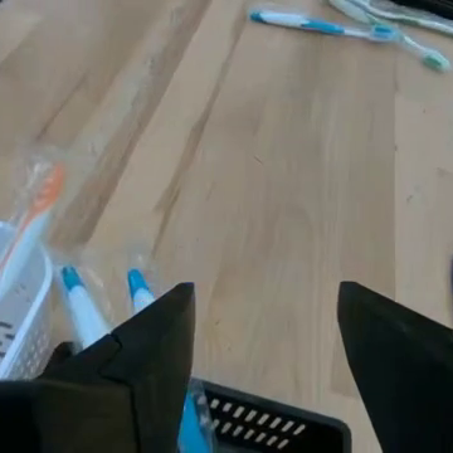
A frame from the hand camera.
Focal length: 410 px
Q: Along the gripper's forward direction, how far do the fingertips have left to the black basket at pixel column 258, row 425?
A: about 6.9 cm
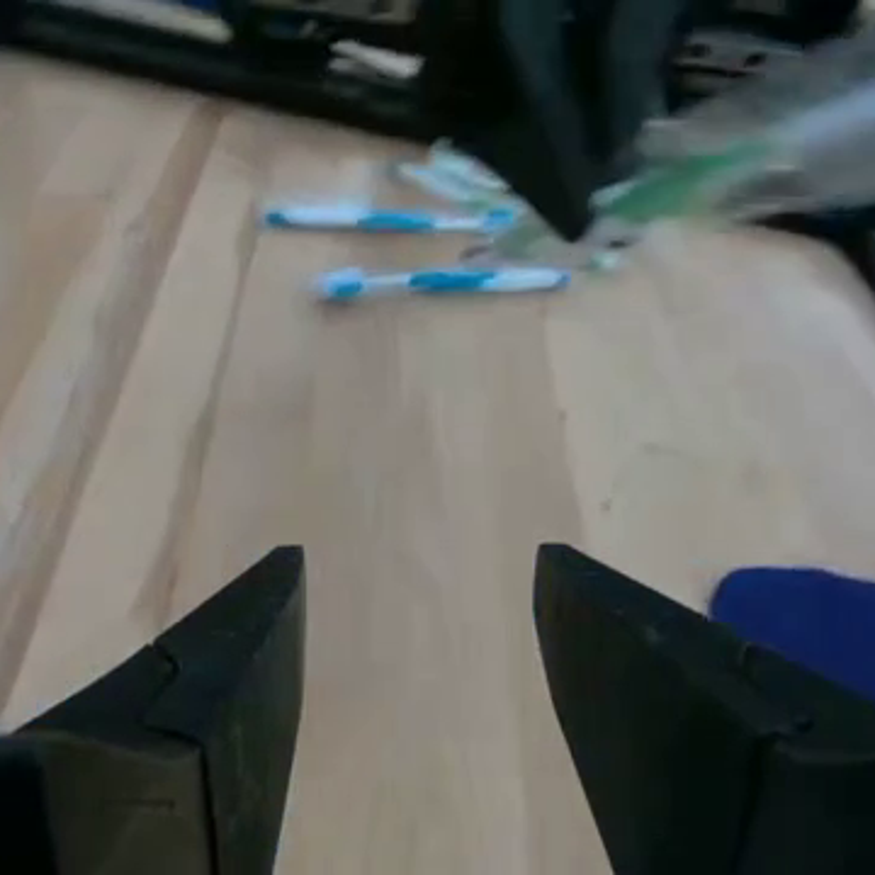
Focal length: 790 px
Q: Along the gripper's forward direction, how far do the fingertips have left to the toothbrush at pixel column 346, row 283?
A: about 38.3 cm
